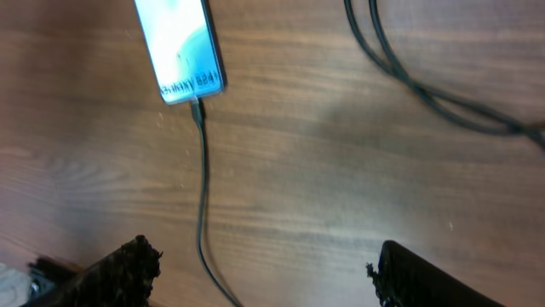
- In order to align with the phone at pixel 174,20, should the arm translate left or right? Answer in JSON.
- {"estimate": "left"}
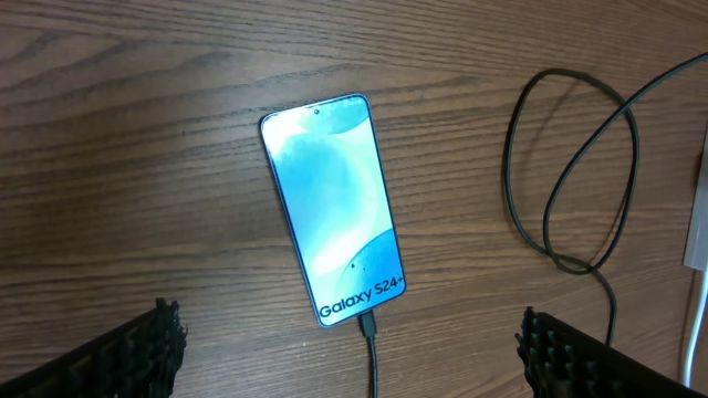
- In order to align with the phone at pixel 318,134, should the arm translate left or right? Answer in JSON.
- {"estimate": "left"}
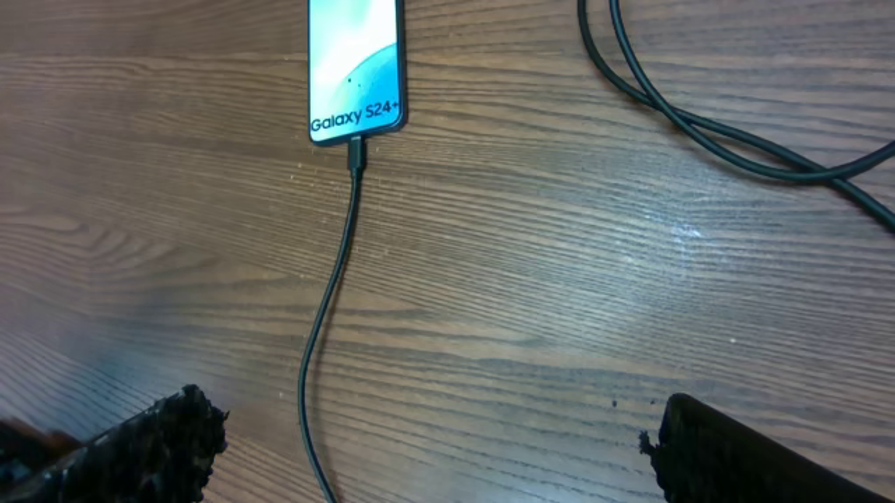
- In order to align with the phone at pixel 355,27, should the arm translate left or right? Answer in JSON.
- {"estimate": "left"}
